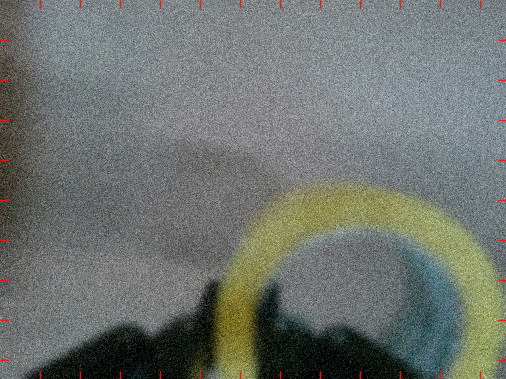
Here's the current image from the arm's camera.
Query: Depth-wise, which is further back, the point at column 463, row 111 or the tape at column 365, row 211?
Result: The point at column 463, row 111
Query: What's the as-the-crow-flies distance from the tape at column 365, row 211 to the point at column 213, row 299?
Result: 0.073 m
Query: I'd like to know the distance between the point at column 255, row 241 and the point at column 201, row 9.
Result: 0.211 m
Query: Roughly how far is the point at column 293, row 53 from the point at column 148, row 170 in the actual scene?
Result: 0.158 m
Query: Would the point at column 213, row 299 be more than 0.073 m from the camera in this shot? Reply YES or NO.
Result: YES
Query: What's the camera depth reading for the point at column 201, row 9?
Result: 0.261 m
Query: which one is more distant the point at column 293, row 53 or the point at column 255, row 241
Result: The point at column 293, row 53
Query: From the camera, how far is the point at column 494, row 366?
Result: 0.130 m
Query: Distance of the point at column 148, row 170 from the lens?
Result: 0.293 m
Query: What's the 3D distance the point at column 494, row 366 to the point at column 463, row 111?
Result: 0.232 m
